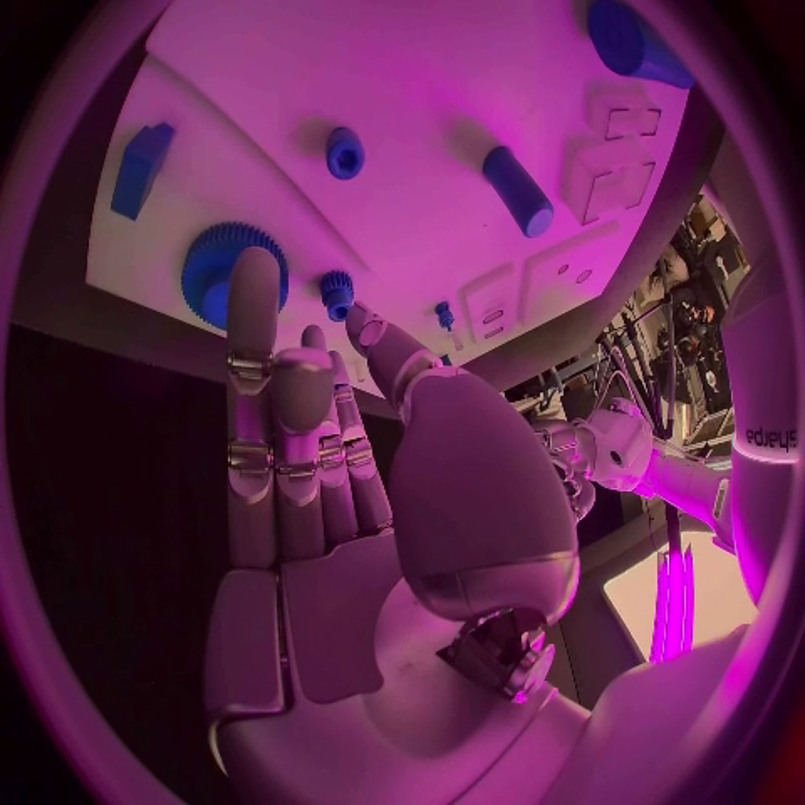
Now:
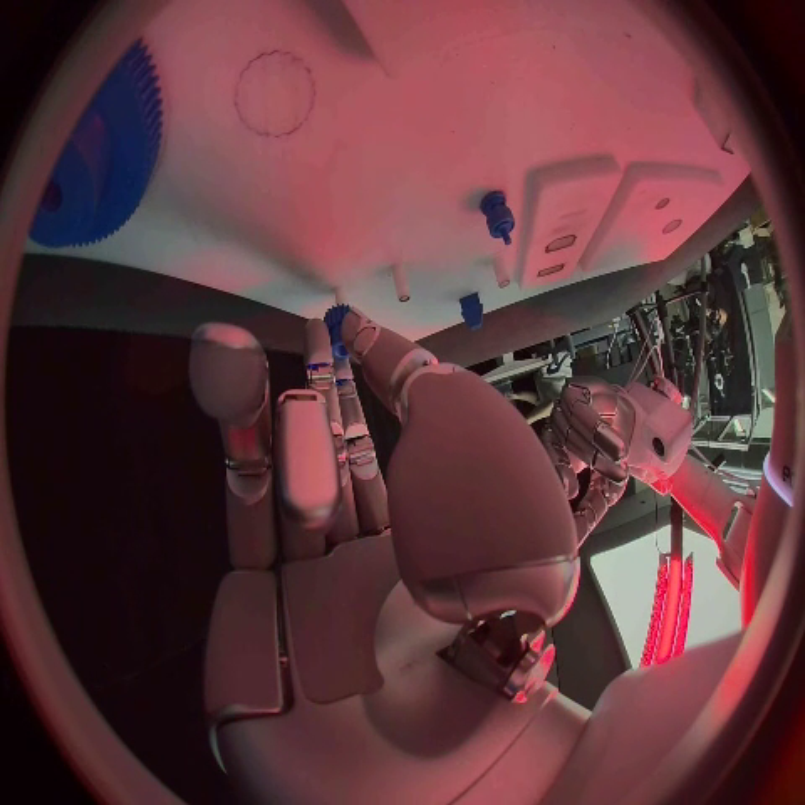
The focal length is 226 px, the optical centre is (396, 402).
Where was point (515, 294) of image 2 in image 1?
[475, 351]
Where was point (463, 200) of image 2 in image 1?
[424, 311]
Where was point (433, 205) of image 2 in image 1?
[407, 316]
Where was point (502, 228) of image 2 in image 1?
[446, 322]
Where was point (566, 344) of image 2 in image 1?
[553, 379]
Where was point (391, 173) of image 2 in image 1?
[384, 307]
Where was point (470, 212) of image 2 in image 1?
[429, 315]
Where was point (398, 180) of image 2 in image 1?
[388, 309]
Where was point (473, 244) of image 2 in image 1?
[436, 329]
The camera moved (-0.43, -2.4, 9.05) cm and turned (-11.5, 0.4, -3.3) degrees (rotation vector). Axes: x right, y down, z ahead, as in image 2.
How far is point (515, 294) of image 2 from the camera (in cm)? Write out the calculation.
Match in image 1: (475, 351)
Lens distortion: too large to triangulate
Estimated depth ≈ 20.9 cm
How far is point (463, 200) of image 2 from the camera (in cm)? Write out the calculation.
Match in image 1: (424, 311)
Lens distortion: too large to triangulate
Estimated depth ≈ 9.2 cm
